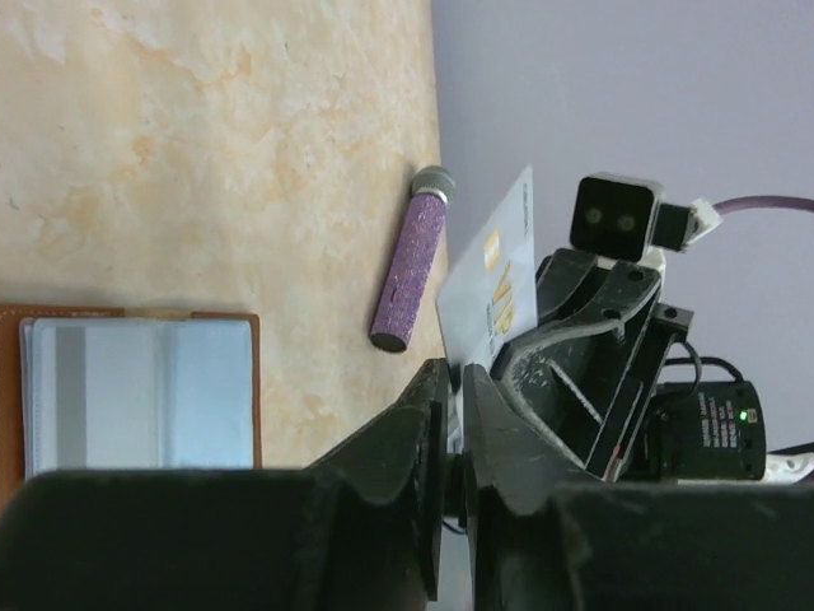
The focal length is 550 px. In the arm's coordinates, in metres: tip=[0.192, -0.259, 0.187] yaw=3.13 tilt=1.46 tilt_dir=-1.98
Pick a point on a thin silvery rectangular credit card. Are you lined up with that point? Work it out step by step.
Thin silvery rectangular credit card: at (485, 299)
Going straight down, the gripper lands at: (9, 396)
Offset right in the picture ~ 0.002 m
Offset up in the picture ~ 0.022 m
Picture right, in the arm's axes = (cos(yaw), sin(yaw)) = (cos(3.13), sin(3.13)) = (-1.000, 0.012)
Picture up, in the arm's axes = (-sin(yaw), cos(yaw)) = (-0.012, -1.000)
Move = offset right * picture right + offset up * picture up = 0.002 * (-1.000, 0.012) + 0.022 * (-0.012, -1.000) = (-0.002, -0.022) m
New position = tip + move = (0.192, -0.259) + (-0.002, -0.022) = (0.190, -0.281) m
Distance to move = sqrt((-0.002)**2 + (-0.022)**2) = 0.022 m
Lined up (within 0.02 m)? 0.022 >= 0.02, so no
